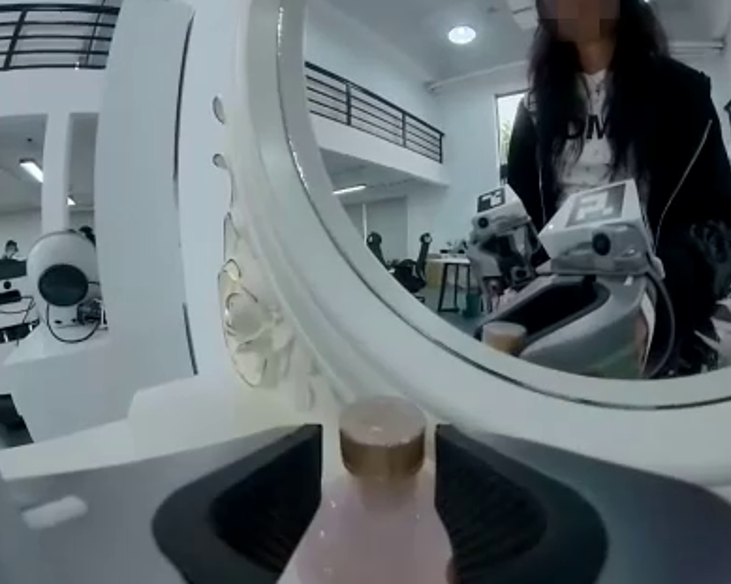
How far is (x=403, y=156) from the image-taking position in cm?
472.4

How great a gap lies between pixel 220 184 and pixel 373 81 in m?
4.928

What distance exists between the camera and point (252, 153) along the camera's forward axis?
7.77 inches

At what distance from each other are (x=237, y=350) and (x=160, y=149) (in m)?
0.823

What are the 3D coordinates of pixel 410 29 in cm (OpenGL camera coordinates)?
(66.8, 406.4, -337.4)

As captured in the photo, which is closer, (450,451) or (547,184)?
(450,451)

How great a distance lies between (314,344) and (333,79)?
4.697 metres

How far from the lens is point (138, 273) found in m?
0.714

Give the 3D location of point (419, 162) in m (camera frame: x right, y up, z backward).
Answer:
(1.019, 2.446, -4.978)

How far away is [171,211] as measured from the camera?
2.489 ft

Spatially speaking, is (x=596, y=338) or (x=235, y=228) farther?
(x=235, y=228)

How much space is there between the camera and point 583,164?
0.411m

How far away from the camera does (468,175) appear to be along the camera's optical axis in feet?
15.683

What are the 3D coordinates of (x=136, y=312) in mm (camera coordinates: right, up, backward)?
(-689, -65, -722)

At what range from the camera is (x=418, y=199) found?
546.2 centimetres

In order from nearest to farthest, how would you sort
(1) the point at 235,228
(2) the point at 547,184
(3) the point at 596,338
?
(3) the point at 596,338 → (1) the point at 235,228 → (2) the point at 547,184

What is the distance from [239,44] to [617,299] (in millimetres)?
356

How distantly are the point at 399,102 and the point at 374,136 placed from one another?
0.856m

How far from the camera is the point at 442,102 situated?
4807 mm

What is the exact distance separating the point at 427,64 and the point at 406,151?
1.667 metres

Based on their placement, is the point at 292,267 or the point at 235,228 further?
the point at 235,228

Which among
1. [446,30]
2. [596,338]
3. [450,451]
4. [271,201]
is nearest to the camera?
[450,451]

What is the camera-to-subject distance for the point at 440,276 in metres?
4.861
